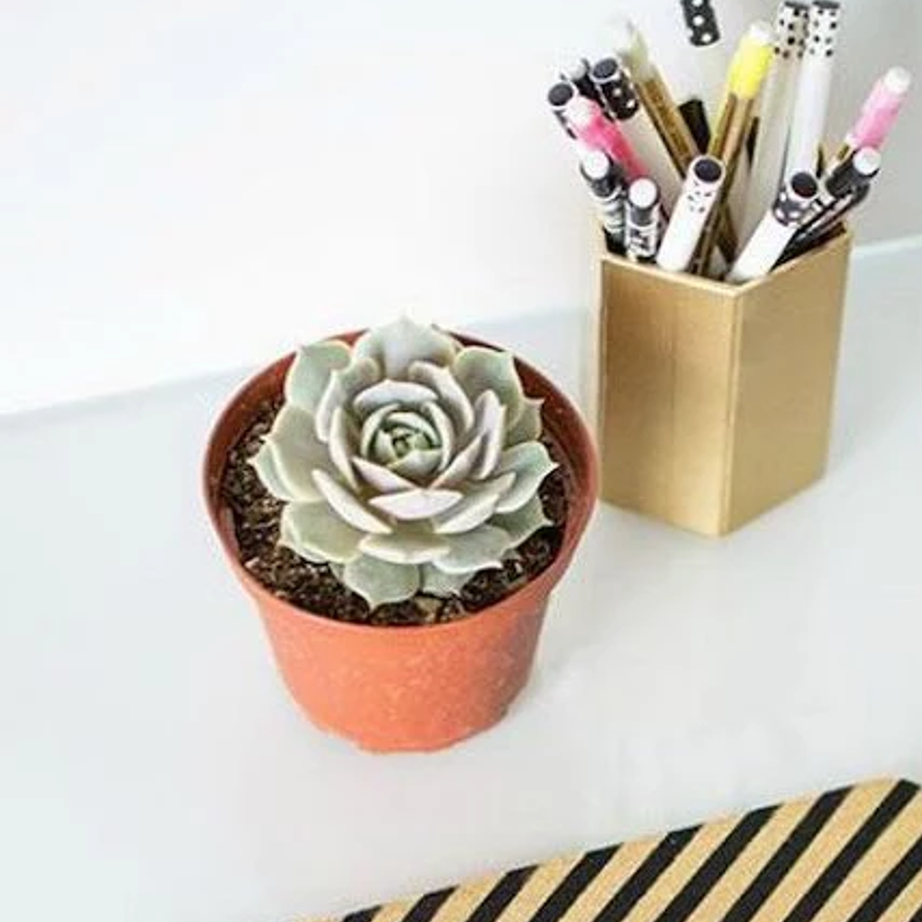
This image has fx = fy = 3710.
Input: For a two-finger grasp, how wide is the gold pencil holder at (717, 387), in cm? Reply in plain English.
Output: Measured across, the gold pencil holder at (717, 387) comes to 7.7 cm.
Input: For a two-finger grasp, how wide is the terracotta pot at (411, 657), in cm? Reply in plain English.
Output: Measured across, the terracotta pot at (411, 657) comes to 11.2 cm.
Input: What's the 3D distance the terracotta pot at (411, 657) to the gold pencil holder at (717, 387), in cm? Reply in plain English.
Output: The distance from the terracotta pot at (411, 657) to the gold pencil holder at (717, 387) is 12.6 cm.
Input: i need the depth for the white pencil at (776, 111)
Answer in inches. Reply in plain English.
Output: The distance between the lens and the white pencil at (776, 111) is 41.0 in.
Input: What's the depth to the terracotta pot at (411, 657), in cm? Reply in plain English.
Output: The range from the camera to the terracotta pot at (411, 657) is 97.7 cm.
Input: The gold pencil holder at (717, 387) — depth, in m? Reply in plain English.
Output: The gold pencil holder at (717, 387) appears at a camera distance of 1.036 m.
